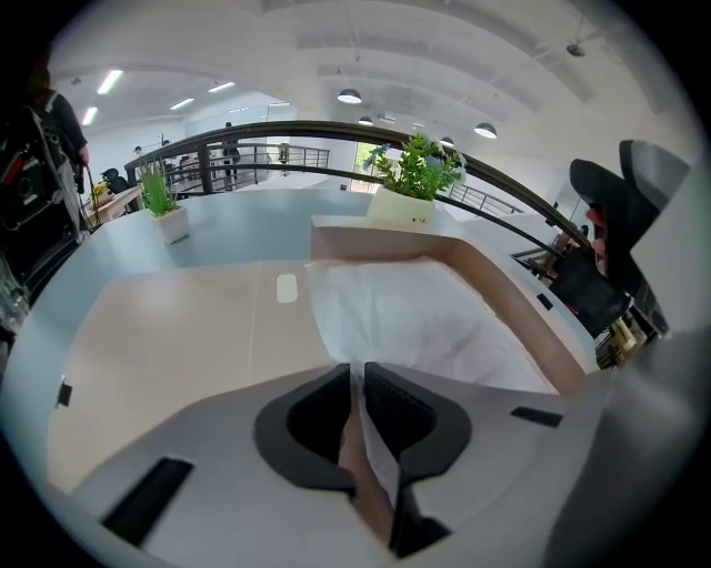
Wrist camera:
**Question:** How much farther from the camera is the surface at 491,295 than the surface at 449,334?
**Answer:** 22 mm

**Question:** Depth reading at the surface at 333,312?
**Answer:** 132 mm

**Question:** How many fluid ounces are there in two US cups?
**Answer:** Two US cups hold 16 US fluid ounces.

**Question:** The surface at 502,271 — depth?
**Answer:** 136 mm

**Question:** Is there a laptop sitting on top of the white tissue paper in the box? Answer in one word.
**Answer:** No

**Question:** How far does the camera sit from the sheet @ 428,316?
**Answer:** 131 mm

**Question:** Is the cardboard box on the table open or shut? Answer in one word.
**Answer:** Open

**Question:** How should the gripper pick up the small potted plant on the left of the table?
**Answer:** Grip it gently by its white pot and keep it upright, so the leaves aren't crushed.

